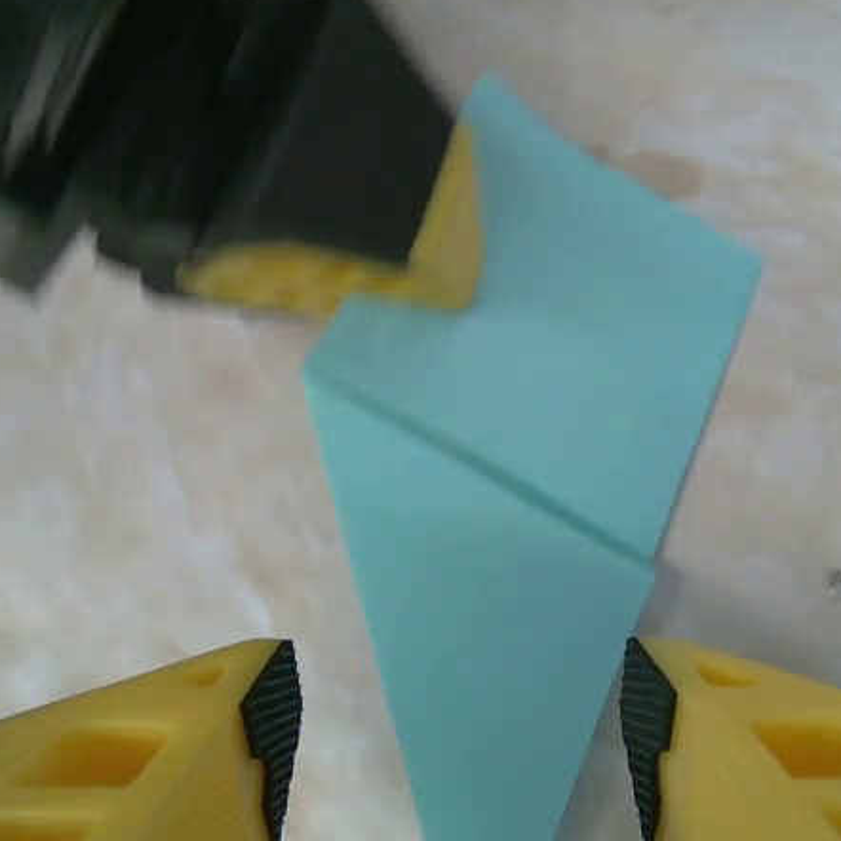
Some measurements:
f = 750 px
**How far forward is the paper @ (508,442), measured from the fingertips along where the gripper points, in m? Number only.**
0.098

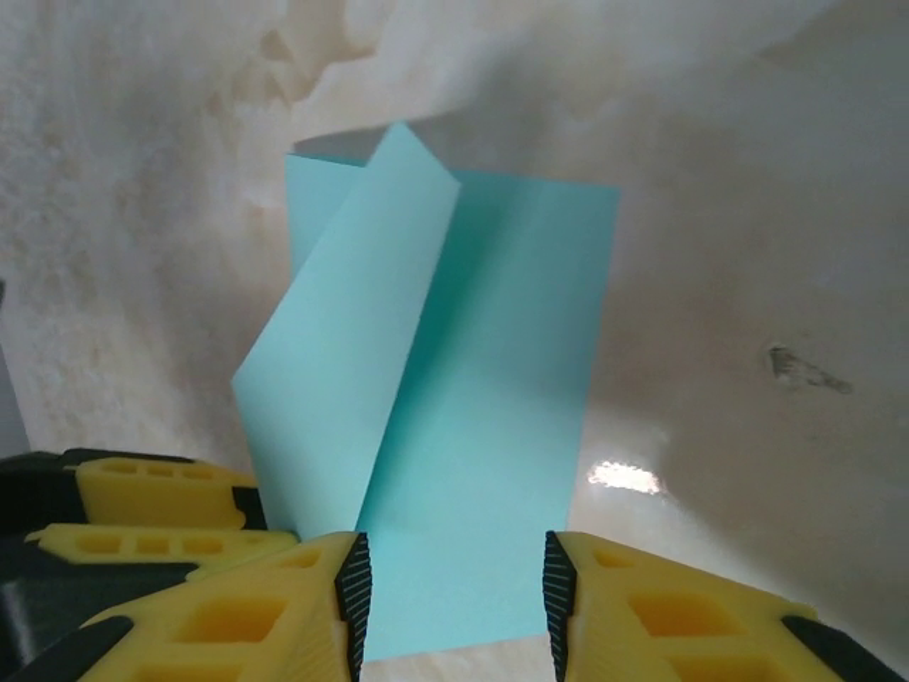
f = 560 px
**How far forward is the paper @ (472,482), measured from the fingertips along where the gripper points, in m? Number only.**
0.037

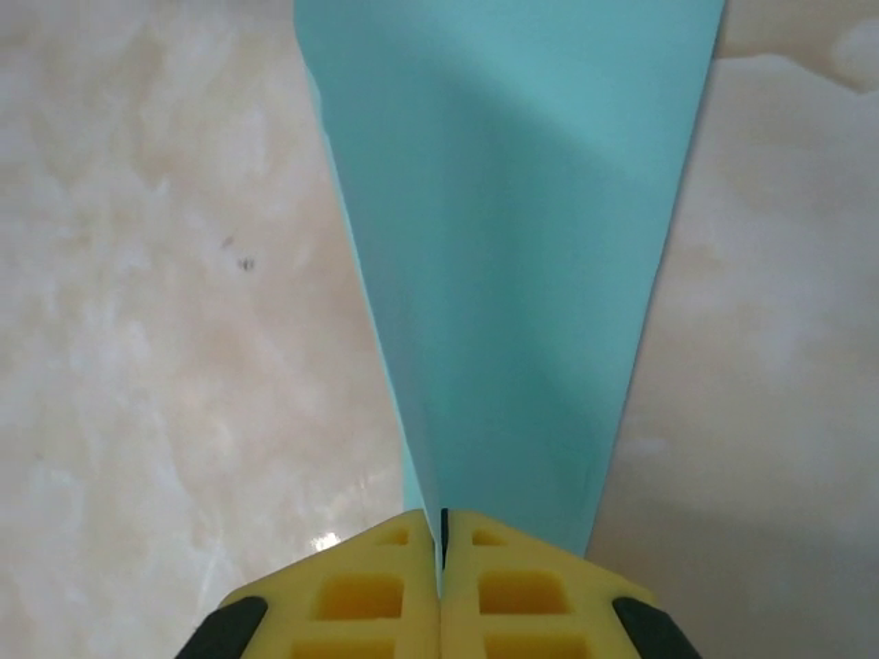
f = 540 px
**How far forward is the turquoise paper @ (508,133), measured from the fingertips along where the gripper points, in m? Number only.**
0.058

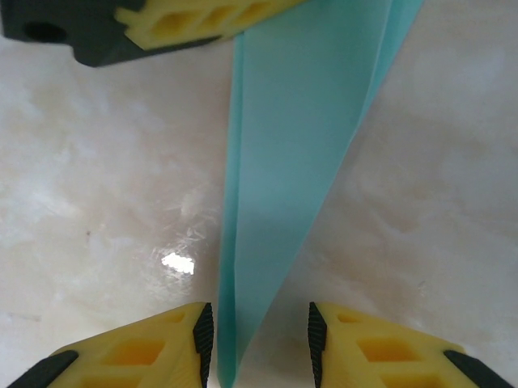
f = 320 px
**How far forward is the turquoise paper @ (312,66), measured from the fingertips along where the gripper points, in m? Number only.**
0.028

